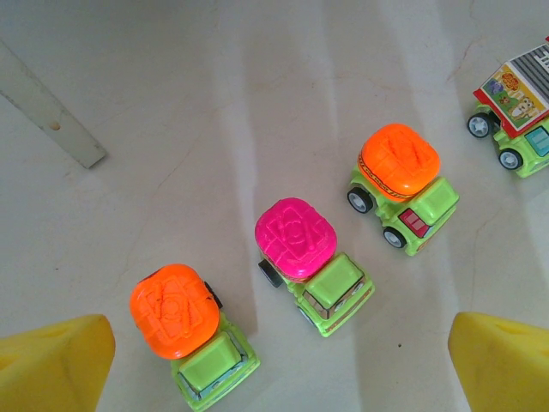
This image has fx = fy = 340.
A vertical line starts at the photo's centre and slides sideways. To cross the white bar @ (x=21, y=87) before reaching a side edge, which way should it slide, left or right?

Left

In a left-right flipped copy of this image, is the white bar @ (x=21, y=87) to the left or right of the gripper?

Right

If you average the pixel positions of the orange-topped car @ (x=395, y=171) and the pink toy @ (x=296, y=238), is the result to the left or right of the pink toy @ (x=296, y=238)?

Right

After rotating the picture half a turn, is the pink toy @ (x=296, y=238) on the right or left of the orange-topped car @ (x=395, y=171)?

Right

